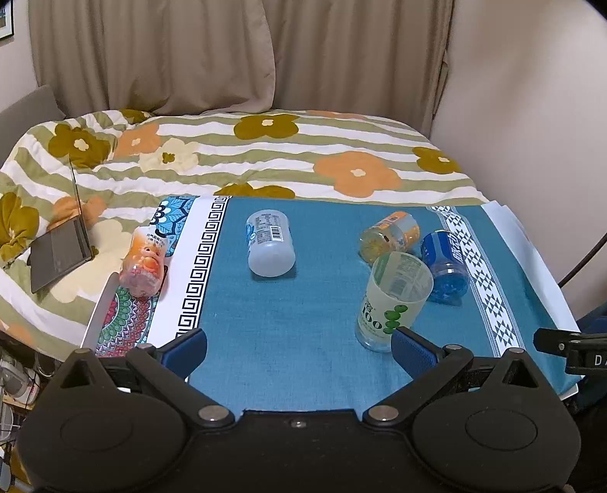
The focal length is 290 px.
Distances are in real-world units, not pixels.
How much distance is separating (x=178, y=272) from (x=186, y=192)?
0.51m

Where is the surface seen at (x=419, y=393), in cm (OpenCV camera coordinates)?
(3.1, 3.9, 6.5)

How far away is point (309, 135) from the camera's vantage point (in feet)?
3.49

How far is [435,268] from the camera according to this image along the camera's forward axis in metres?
0.35

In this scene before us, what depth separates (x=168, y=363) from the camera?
0.10 m

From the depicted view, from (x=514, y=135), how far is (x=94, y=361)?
125.0 cm

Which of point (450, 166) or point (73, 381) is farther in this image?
point (450, 166)

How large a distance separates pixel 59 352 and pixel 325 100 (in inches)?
60.60

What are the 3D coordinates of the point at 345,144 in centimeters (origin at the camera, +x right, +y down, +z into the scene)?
(15.9, -39.1, 104.5)

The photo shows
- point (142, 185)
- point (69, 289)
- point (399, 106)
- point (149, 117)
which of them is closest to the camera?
point (69, 289)

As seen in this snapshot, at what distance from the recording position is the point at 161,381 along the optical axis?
0.07m

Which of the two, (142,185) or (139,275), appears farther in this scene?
(142,185)

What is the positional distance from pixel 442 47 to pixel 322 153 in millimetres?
960

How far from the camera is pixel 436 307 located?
0.36m

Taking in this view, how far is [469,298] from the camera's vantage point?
1.226ft

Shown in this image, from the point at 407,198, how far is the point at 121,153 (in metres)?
1.12

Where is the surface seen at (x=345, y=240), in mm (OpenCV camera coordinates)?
(64, -10, 438)

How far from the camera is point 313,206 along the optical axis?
0.49 m

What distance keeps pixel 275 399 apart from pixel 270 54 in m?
1.29

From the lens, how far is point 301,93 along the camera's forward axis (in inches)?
52.98

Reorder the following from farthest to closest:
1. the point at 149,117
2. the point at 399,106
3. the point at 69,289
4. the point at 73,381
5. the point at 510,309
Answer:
the point at 399,106
the point at 149,117
the point at 69,289
the point at 510,309
the point at 73,381

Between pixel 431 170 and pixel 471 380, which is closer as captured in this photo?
pixel 471 380

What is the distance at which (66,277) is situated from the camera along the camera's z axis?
0.55 metres
